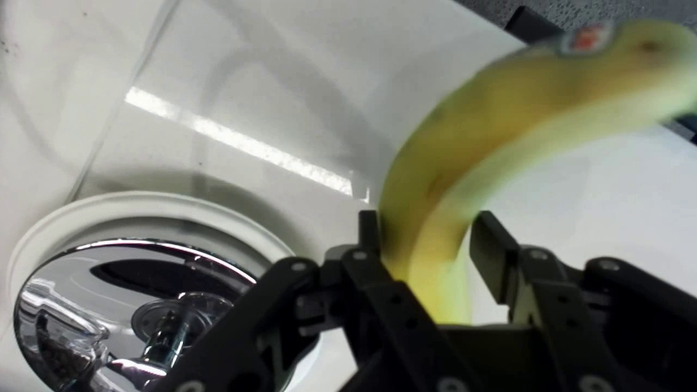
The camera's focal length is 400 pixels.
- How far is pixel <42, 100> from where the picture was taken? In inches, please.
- about 6.0 inches
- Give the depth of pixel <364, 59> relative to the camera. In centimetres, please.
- about 15.2 centimetres
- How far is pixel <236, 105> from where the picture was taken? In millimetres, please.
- about 158 millimetres
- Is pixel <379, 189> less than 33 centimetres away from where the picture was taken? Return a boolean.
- true
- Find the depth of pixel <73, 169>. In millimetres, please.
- about 167 millimetres
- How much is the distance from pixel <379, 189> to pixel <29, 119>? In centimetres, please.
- about 14.3 centimetres
